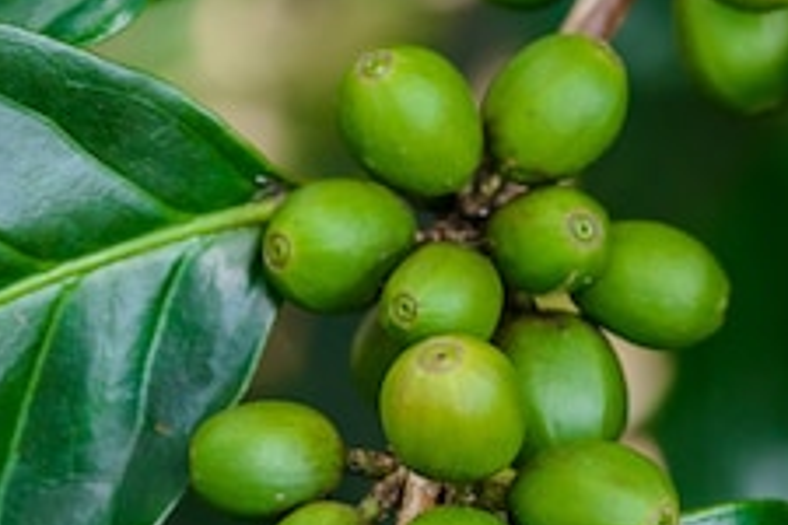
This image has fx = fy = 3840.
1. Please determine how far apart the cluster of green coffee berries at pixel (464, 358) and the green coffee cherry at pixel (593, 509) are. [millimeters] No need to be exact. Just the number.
18
